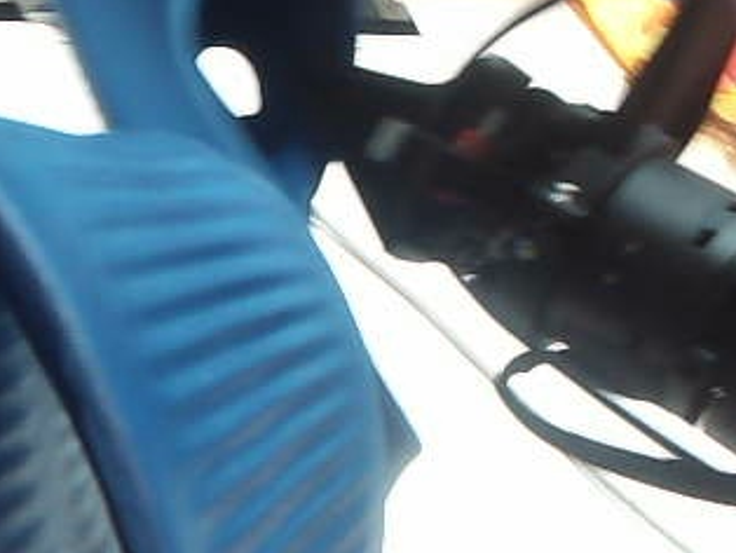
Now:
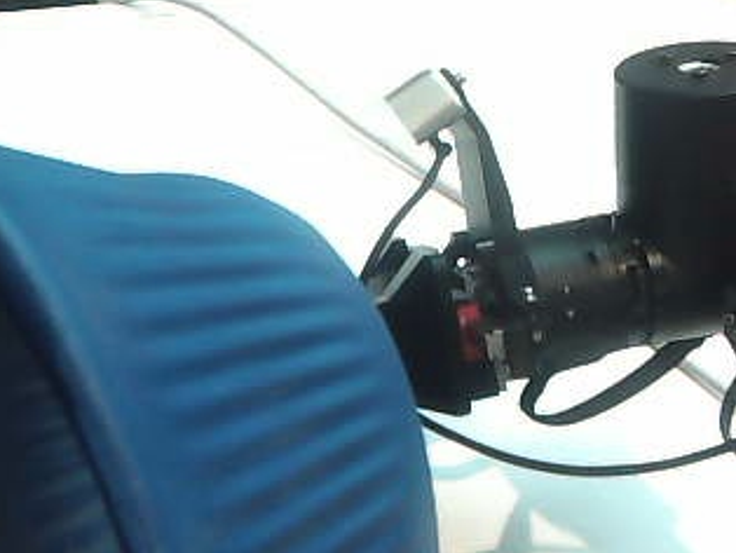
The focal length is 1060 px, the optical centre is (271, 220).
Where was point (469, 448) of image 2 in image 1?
hidden
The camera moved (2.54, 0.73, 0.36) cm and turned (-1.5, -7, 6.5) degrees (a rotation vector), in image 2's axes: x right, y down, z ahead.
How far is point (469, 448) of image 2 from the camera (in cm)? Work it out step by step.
In image 1: hidden, so can't triangulate
Depth by eye ≈ 51.0 cm
